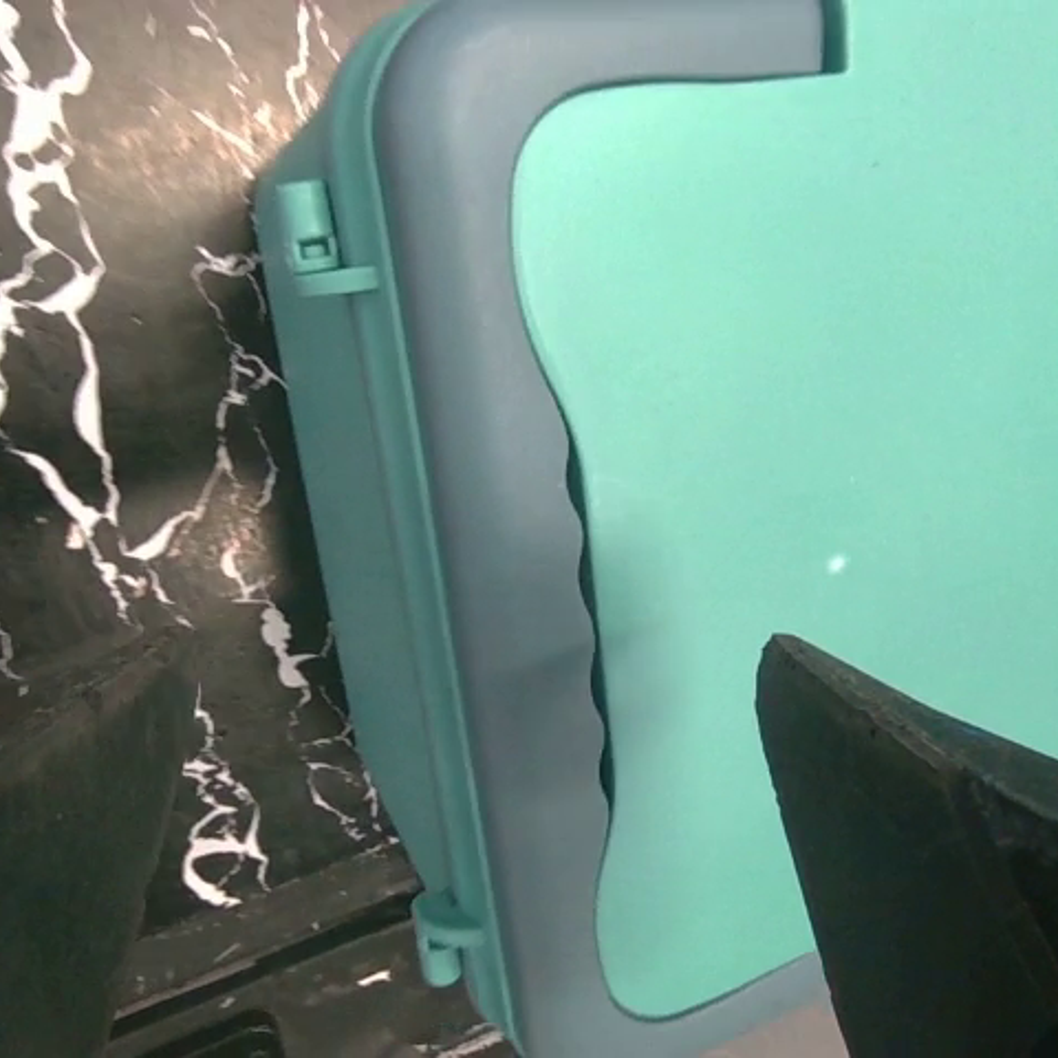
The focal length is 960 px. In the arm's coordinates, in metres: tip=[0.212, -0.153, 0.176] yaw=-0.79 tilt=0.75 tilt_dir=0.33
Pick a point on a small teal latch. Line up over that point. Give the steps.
Small teal latch: at (314, 247)
Going straight down, the gripper lands at: (441, 624)
Gap right in the image ≈ -0.017 m
Gap up in the image ≈ 0.063 m
Image right, in the arm's axes = (cos(yaw), sin(yaw)) = (cos(-0.79), sin(-0.79)) = (0.704, -0.710)
Image up, in the arm's axes = (-sin(yaw), cos(yaw)) = (0.710, 0.704)
Move = gap right × image right + gap up × image up = -0.017 × (0.704, -0.710) + 0.063 × (0.710, 0.704) = (0.033, 0.056) m
New position = tip + move = (0.212, -0.153) + (0.033, 0.056) = (0.245, -0.097) m
Distance to move = √(0.033² + 0.056²) = 0.065 m
Lined up before the move (within 0.02 m)? 0.065 ≥ 0.02, so no
